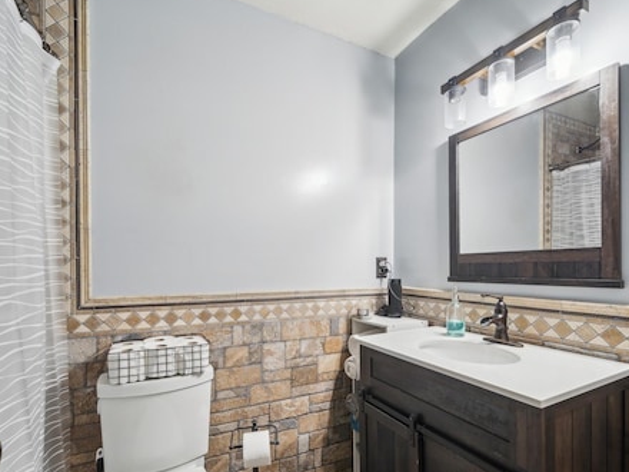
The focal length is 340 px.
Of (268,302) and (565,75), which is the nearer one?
(565,75)

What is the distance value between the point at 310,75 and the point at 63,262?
1584mm

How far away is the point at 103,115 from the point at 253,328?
3.95 feet

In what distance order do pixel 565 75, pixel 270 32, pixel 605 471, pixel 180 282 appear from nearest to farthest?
pixel 605 471 < pixel 565 75 < pixel 180 282 < pixel 270 32

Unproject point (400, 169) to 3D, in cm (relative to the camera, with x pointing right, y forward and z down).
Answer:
(55, 220, -41)

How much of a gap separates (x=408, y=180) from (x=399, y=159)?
17 centimetres

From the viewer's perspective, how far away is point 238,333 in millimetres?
1687

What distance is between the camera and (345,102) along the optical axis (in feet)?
6.94

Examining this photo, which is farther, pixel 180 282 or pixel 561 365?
pixel 180 282

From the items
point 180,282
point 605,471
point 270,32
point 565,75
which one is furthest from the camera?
point 270,32

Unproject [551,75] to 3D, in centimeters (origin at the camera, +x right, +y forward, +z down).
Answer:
(92, 138, -62)

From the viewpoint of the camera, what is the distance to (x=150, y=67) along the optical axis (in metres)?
1.62

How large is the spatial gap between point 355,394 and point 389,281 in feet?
2.28

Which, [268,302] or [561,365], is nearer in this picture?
[561,365]

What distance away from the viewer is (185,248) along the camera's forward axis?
163 centimetres

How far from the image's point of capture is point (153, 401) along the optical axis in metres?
1.28

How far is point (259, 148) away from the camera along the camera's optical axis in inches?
72.0

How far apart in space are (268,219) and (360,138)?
0.82 meters

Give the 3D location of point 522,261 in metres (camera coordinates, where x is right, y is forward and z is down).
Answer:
(0.92, 1.50, 0.12)

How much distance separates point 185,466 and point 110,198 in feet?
3.92

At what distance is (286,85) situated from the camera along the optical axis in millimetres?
1939

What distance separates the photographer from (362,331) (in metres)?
2.01

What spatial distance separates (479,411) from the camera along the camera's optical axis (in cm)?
99
